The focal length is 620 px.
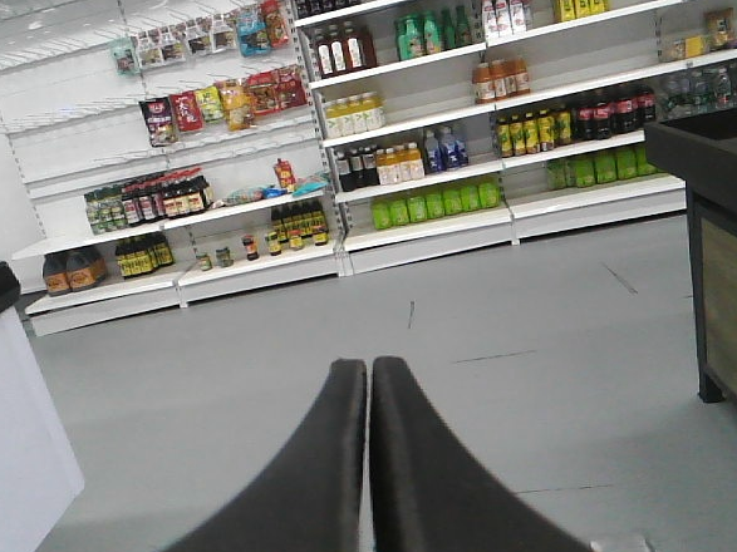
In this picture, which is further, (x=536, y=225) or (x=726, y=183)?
(x=536, y=225)

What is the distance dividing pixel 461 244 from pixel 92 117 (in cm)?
217.0

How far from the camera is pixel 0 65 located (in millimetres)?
3387

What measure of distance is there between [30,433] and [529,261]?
7.262ft

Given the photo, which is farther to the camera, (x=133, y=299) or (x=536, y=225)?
(x=133, y=299)

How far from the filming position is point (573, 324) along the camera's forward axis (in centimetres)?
221.8

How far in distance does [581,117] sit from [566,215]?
0.50m

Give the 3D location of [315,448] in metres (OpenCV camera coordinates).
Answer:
(-0.007, 0.023, 0.085)

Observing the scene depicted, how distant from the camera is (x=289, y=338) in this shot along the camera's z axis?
2.66 metres

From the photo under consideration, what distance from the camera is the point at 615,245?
9.299 feet

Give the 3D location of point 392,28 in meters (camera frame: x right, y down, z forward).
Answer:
(0.122, -1.286, 3.178)

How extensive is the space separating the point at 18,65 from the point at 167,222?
48.24 inches

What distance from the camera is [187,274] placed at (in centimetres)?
346.5

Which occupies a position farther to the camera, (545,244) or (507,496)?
(545,244)

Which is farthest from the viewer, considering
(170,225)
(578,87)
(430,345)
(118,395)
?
(170,225)

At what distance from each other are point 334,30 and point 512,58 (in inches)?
36.26

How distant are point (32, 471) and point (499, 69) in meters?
2.69

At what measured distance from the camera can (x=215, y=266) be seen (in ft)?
11.43

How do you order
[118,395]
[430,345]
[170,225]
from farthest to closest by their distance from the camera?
1. [170,225]
2. [118,395]
3. [430,345]

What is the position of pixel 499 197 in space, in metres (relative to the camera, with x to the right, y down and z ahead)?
(0.695, -0.419, 3.303)

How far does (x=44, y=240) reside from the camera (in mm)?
3753

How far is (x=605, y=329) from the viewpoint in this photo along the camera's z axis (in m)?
2.13

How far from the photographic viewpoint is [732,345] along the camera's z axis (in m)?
1.42
